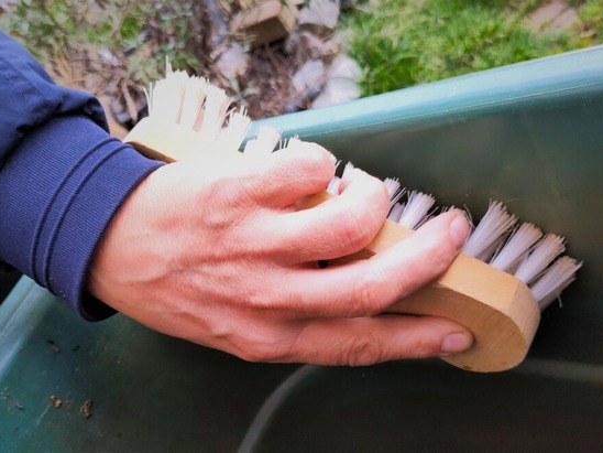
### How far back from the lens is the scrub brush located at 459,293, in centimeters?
42.8 cm

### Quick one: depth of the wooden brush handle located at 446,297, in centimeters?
43.4 cm

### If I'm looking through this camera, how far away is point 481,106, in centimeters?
44.1 cm

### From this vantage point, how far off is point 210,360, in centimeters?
55.5 cm

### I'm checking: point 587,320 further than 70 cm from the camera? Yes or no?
No

